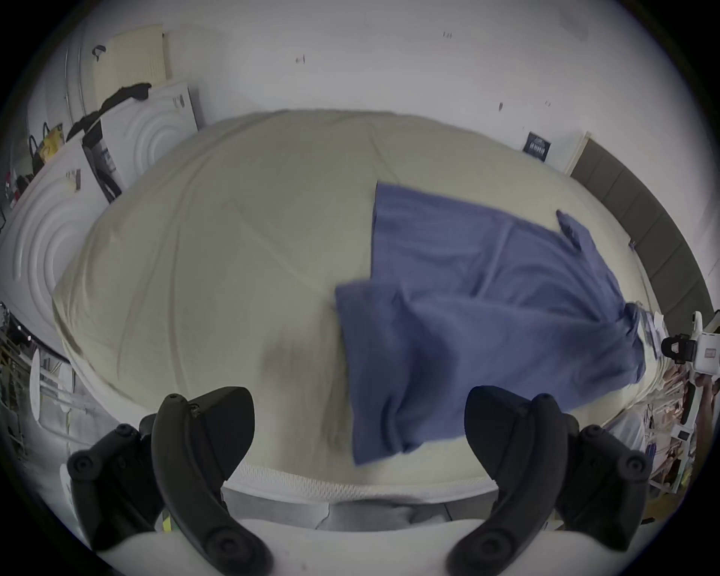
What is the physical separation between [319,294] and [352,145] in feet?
1.547

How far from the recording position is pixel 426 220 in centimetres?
31.1

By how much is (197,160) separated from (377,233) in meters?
0.636

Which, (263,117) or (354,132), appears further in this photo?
(263,117)

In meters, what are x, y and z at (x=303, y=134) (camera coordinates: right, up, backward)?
(-0.179, 0.488, -0.544)

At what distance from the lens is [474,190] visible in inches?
16.06

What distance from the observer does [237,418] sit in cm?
6.5

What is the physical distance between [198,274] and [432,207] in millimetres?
375

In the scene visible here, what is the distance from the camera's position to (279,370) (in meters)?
0.186

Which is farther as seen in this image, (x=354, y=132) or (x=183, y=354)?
(x=354, y=132)

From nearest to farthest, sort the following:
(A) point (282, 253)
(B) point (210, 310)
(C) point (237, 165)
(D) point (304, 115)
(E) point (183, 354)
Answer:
1. (E) point (183, 354)
2. (B) point (210, 310)
3. (A) point (282, 253)
4. (C) point (237, 165)
5. (D) point (304, 115)

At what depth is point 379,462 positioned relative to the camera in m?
0.148

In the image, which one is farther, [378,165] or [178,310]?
[378,165]

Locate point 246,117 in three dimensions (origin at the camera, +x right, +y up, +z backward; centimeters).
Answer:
(-56.7, 85.7, -73.3)

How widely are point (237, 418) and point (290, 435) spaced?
0.390 ft

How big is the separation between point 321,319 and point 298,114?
0.952 m

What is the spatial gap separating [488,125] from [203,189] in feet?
4.089

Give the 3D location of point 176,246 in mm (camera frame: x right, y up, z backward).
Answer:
(-301, 69, -262)

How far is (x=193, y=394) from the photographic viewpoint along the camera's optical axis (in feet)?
0.512

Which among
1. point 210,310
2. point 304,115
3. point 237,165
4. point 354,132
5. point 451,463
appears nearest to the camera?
point 451,463

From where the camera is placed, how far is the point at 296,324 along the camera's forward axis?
8.41 inches

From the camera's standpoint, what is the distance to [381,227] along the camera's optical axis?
0.298m

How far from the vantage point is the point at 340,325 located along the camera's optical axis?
0.711 feet
